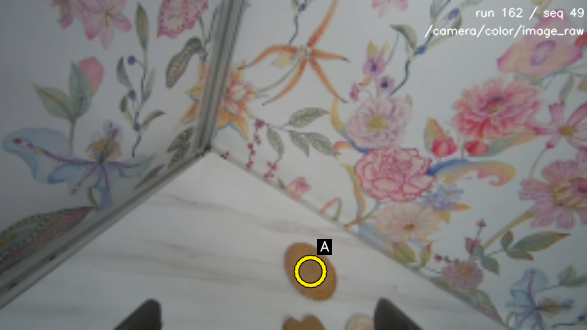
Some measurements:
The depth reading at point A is forty-one centimetres.
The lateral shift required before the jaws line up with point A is eight centimetres to the right.
